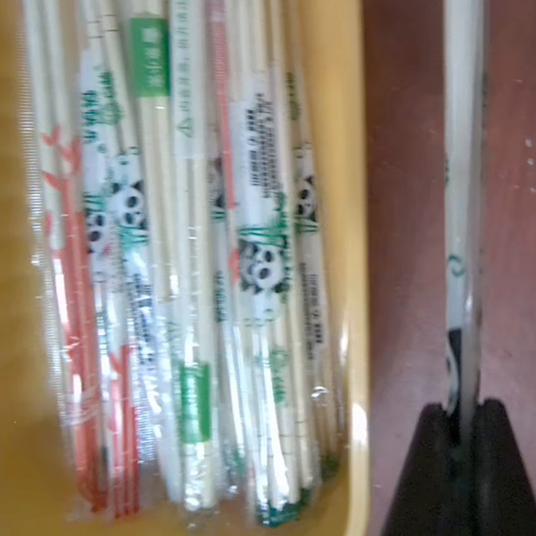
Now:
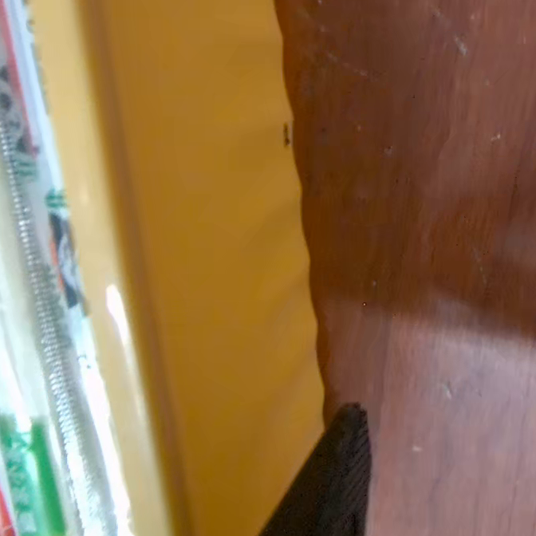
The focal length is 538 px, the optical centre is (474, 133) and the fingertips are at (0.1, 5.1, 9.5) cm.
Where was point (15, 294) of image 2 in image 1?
[206, 287]
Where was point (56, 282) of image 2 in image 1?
[227, 280]
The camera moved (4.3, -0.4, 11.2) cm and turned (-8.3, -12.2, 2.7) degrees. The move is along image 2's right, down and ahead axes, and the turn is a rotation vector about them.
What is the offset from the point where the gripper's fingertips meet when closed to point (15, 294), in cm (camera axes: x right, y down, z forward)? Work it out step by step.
Match in image 1: (206, 287)
Lens distortion: small
Corrected for the turn = (206, 287) rotated by (8.3, 12.2, -2.7) degrees = (348, 206)
Parallax in x = 348 - 15 = 333 px
Pixels from centre = 348 - 474 = -126 px
Depth = (focal length * move right - pixels from centre * move ahead) / parallax = (538 * 4.3 - (-126) * 11.2) / 333 = (2313.4 - (-1411.2)) / 333 = 3724.6 / 333 = 11.2 cm
Right of the camera ~ -9.6 cm
Down from the camera ~ 3.1 cm
Offset = (right, down, depth) - fingertips = (-9.6, 3.1, 11.2) - (0.1, 5.1, 9.5) = (-9.7, -2.0, 1.7) cm
Between the fingers? no
